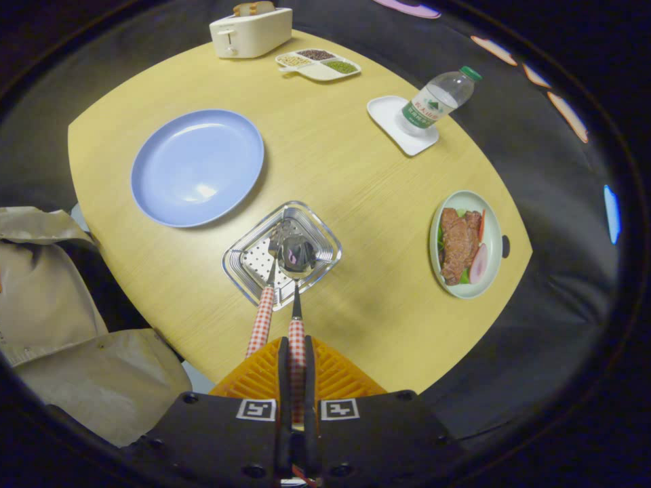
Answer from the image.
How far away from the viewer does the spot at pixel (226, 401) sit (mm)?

56

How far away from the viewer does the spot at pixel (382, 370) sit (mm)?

315

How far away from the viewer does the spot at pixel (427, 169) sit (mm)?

348

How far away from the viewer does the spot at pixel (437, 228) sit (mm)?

305

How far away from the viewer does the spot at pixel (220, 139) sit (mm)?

278

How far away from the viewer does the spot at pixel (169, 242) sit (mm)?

266

